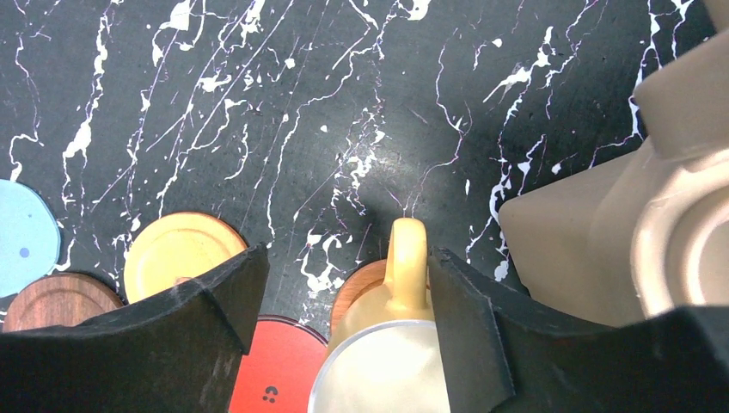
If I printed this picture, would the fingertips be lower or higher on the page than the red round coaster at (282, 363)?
higher
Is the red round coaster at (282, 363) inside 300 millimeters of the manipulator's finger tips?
yes
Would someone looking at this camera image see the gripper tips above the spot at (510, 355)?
yes
